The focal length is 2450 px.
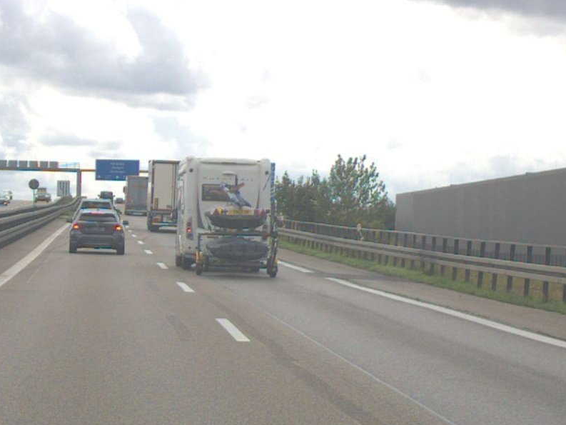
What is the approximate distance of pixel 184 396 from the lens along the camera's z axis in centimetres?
1979

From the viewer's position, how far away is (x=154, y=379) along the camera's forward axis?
21712mm

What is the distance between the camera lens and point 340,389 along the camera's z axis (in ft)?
68.7

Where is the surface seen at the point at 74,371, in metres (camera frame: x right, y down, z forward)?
(-1.94, 1.47, 22.73)

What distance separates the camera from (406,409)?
742 inches

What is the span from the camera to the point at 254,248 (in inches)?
2193

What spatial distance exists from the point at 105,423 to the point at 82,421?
27 centimetres

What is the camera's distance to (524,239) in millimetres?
53624

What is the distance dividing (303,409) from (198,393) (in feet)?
5.84

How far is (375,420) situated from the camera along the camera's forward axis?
59.1ft

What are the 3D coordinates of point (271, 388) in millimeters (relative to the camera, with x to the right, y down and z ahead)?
(-97, 1486, 20782)

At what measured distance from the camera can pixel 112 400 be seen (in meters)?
19.1

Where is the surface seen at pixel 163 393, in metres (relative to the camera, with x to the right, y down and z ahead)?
(-0.98, 1.48, 20.18)

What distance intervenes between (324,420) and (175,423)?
122cm

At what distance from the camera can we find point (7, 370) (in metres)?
22.7
